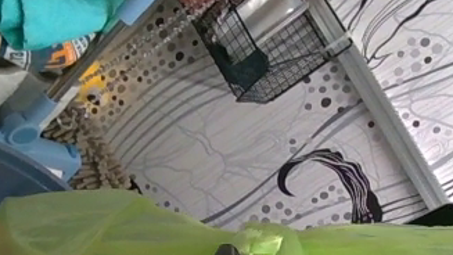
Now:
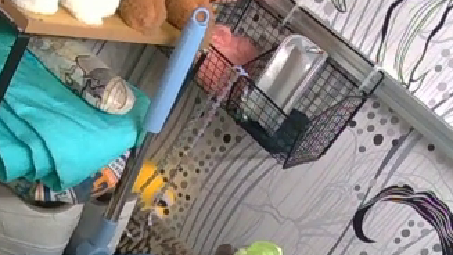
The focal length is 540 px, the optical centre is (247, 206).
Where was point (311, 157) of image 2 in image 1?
[259, 99]
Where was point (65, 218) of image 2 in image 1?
[4, 82]
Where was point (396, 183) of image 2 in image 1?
[330, 148]
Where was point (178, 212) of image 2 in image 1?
[106, 114]
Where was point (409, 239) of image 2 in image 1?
[325, 201]
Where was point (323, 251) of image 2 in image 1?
[242, 192]
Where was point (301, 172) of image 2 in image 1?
[244, 111]
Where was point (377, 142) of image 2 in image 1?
[324, 104]
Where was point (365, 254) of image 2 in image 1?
[280, 205]
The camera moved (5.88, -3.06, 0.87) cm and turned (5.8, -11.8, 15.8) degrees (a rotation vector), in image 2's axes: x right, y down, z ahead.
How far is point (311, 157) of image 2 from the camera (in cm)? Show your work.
Same point in image 1: (259, 99)
Lens distortion: small
With the camera's turn undone = (259, 99) rotated by (-5.8, 11.8, -15.8) degrees = (347, 138)
Disparity in x = 347 - 311 = 36 px
Pixels from centre = 347 - 247 = 100 px
Depth = (focal length * move right - pixels from centre * move ahead) / disparity = (540 * 5.88 - 100 * 0.87) / 36 = (3175.2 - 87) / 36 = 3088.2 / 36 = 85.8 cm
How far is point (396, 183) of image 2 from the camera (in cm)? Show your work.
Same point in image 1: (330, 148)
Lens distortion: small
With the camera's turn undone = (330, 148) rotated by (-5.8, 11.8, -15.8) degrees = (434, 164)
Disparity in x = 434 - 396 = 38 px
Pixels from centre = 434 - 247 = 187 px
Depth = (focal length * move right - pixels from centre * move ahead) / disparity = (540 * 5.88 - 187 * 0.87) / 38 = (3175.2 - 162.69) / 38 = 3012.51 / 38 = 79.3 cm
